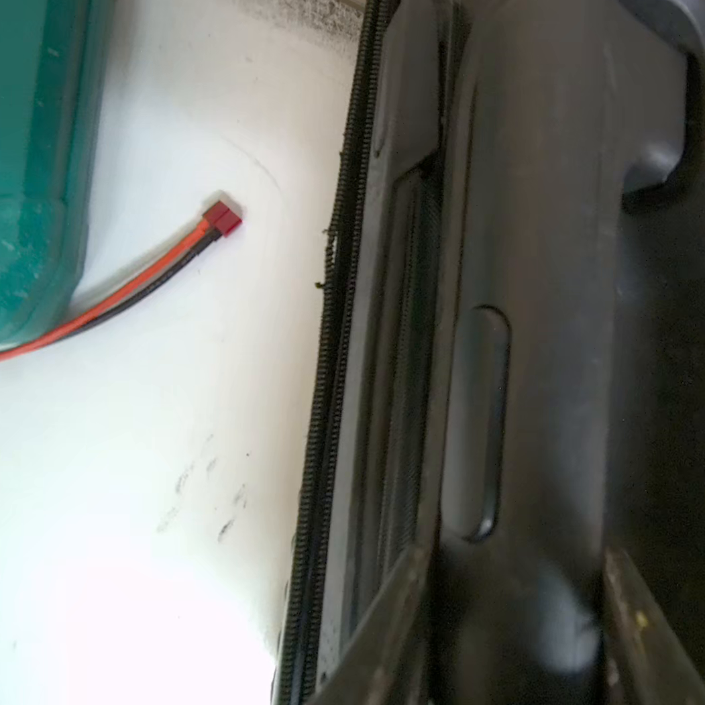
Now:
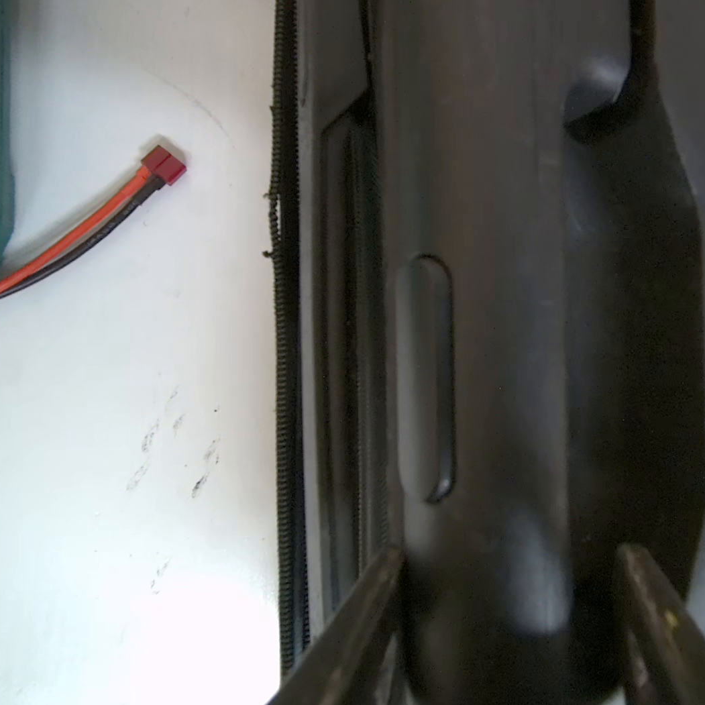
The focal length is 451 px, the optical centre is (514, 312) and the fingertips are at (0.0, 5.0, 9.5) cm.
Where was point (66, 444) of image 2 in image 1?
[105, 483]
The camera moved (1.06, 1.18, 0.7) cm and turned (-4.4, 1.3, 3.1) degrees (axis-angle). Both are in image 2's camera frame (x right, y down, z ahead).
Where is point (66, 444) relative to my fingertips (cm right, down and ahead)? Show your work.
Match in image 1: (105, 483)
Lens distortion: small
Corrected for the turn = (105, 483) rotated by (4.4, -1.3, -3.1) degrees = (107, 469)
Parallax in x = 107 - 66 = 41 px
Pixels from centre = 107 - 514 = -407 px
Depth = (focal length * move right - pixels from centre * move ahead) / parallax = (451 * 1.06 - (-407) * 0.7) / 41 = (478.06 - (-284.9)) / 41 = 762.96 / 41 = 18.6 cm
Right of the camera: about -18.6 cm
Down from the camera: about 5.1 cm
From the fingertips = (right, down, depth) - fingertips = (-18.6, 5.1, 18.6) - (0.0, 5.0, 9.5) = (-18.6, 0.1, 9.1) cm
Between the fingers? no
